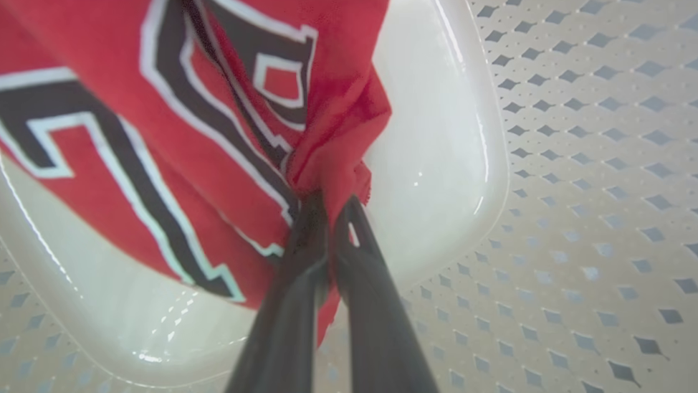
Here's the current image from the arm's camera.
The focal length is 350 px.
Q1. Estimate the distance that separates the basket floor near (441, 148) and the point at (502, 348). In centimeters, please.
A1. 10.9 centimeters

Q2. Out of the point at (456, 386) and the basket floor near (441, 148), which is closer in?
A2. The point at (456, 386)

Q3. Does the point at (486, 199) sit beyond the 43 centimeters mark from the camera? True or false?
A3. False

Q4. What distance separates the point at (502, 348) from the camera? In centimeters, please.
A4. 16.8 centimeters

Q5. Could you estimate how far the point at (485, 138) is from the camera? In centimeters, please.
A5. 21.1 centimeters

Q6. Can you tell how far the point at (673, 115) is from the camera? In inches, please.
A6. 5.1 inches

